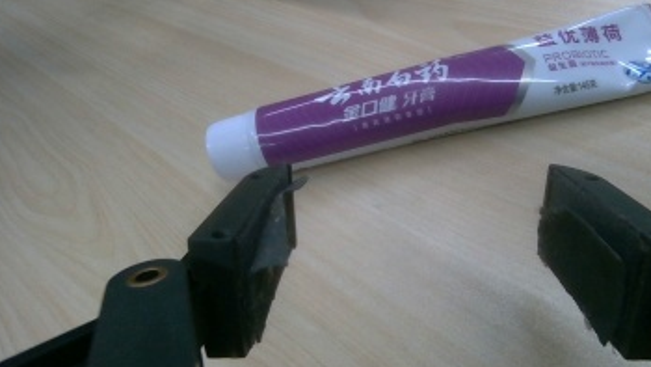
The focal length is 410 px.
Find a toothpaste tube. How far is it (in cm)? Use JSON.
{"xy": [607, 58], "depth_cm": 16.1}
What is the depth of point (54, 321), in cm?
16.9
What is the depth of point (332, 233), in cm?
16.2
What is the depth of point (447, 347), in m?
0.128
